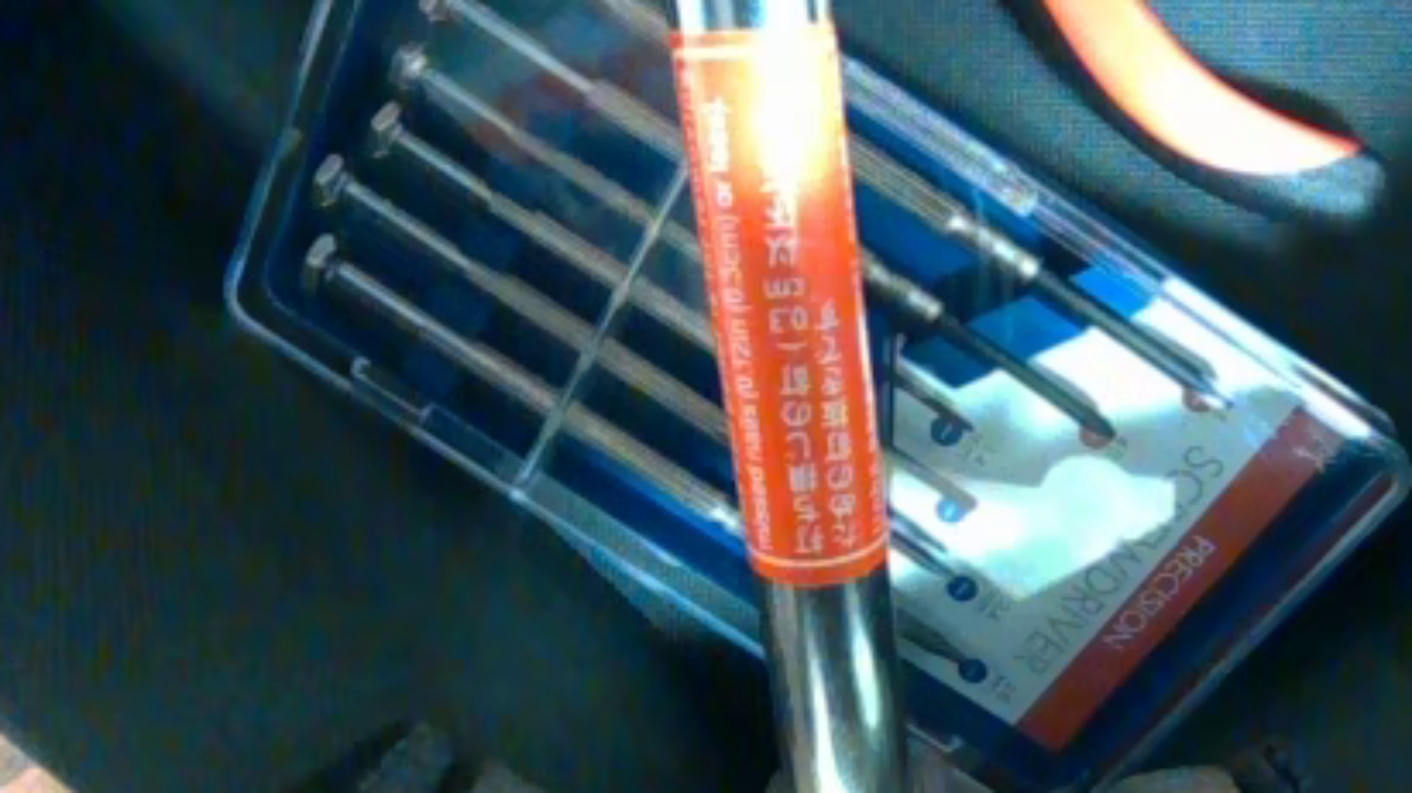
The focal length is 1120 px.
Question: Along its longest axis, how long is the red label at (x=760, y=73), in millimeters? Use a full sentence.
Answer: The overall length of the red label at (x=760, y=73) works out to 37 mm.

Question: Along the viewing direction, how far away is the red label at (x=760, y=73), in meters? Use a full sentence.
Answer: The camera is separated from the red label at (x=760, y=73) by 0.068 m.

